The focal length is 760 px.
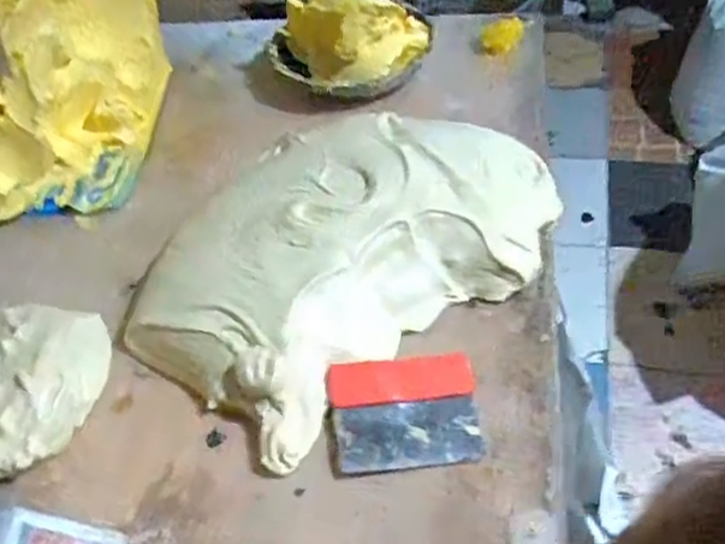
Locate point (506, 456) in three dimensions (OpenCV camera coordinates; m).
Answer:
(0.132, 0.169, 0.698)

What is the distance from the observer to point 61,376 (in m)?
0.761

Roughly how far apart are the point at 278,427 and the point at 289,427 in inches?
0.42

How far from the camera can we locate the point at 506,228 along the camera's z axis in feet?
2.764

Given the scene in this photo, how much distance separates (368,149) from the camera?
3.039 ft

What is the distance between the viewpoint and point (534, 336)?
0.812 metres

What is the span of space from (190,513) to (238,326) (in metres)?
0.185

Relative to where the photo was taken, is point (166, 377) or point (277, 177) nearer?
point (166, 377)

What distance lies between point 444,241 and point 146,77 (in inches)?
24.38

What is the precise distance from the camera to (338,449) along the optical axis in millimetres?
706

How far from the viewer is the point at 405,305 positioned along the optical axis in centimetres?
81.6

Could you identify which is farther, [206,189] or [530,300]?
[206,189]

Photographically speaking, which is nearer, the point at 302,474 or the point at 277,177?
the point at 302,474

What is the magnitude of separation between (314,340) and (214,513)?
0.193 meters

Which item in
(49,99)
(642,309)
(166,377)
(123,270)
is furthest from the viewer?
(642,309)

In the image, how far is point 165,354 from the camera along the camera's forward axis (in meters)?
0.796

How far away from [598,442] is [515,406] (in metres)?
0.478

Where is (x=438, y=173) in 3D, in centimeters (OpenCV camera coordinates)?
(8.8, -11.4, 88.6)

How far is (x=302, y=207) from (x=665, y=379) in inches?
46.42

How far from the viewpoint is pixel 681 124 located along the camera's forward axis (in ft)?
7.202

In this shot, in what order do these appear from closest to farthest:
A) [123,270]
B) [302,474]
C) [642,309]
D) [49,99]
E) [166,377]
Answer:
1. [302,474]
2. [166,377]
3. [123,270]
4. [49,99]
5. [642,309]

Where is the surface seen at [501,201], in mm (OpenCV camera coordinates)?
(164, -83, 900)

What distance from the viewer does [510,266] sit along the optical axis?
0.835m
